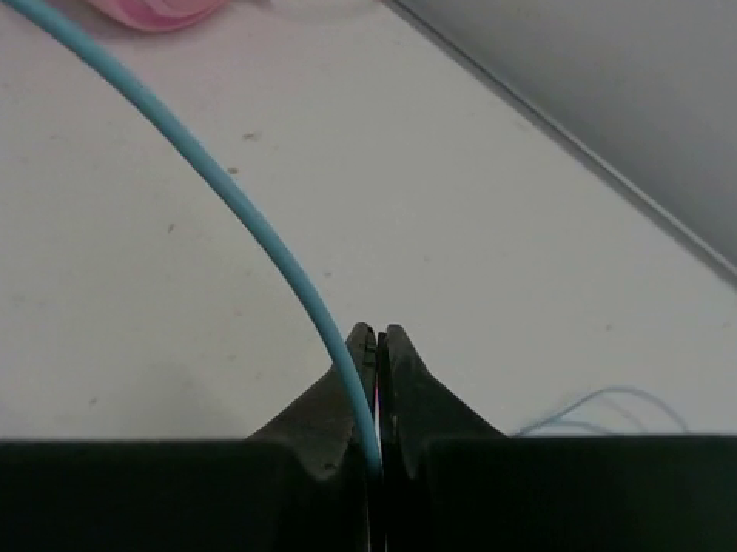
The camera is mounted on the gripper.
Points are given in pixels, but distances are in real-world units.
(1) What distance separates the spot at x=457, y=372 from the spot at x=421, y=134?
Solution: around 6.1 inches
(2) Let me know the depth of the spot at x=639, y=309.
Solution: around 14.0 inches
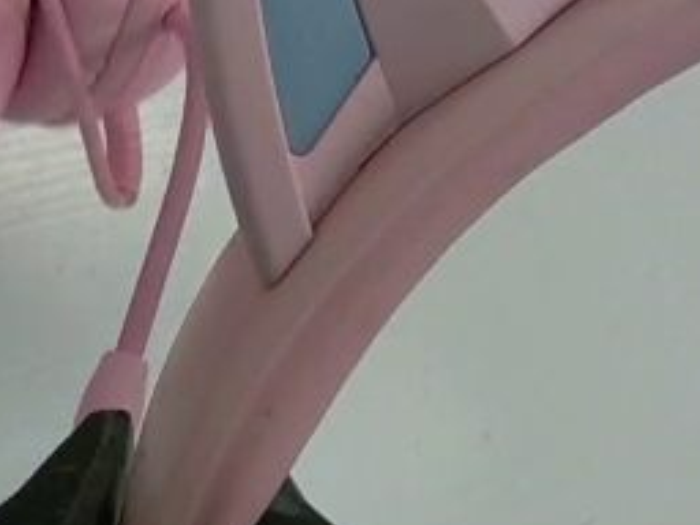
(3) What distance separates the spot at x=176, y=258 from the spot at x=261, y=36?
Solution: around 9.5 inches
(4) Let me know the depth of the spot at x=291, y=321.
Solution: around 3.5 inches
